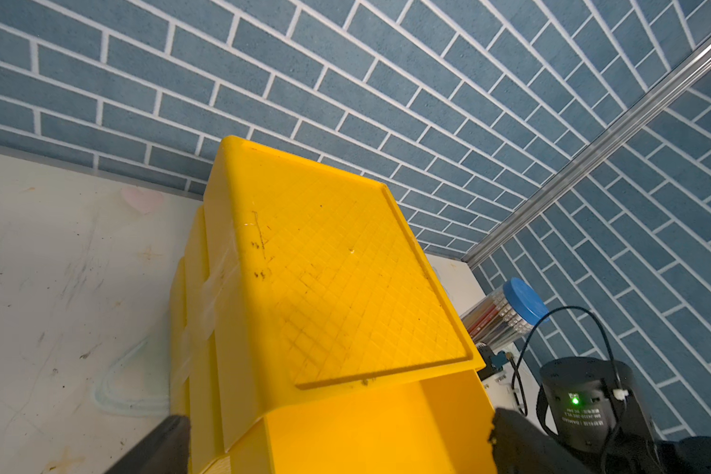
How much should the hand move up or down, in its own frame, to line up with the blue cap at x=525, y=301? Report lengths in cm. Move 17.5 cm down.
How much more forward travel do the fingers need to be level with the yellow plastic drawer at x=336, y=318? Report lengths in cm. That'd be 9.7 cm.
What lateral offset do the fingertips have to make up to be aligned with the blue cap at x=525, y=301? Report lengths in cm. Approximately 24.8 cm right.
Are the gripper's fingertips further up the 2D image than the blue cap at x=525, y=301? No.
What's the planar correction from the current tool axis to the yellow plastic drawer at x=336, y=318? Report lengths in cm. Move 0.2 cm left and 4.7 cm down.
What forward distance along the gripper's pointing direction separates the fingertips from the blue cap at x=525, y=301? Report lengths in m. Roughly 0.279 m ahead of the tips.
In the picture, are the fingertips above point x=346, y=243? No.
